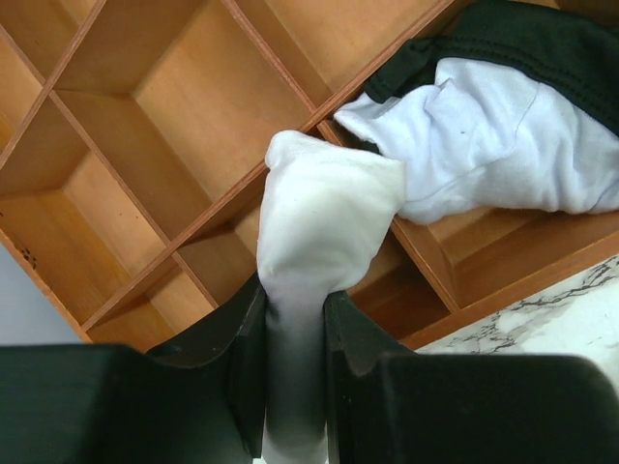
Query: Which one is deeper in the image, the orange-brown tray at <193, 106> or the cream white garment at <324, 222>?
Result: The orange-brown tray
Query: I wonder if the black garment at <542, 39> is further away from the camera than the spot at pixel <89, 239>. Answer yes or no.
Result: No
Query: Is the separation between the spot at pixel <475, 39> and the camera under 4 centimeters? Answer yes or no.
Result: No
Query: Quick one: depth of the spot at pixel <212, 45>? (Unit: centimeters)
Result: Roughly 17.6 centimeters
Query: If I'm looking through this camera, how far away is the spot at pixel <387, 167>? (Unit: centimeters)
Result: Roughly 11.4 centimeters
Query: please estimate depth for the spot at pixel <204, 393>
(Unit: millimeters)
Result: Roughly 59 millimeters
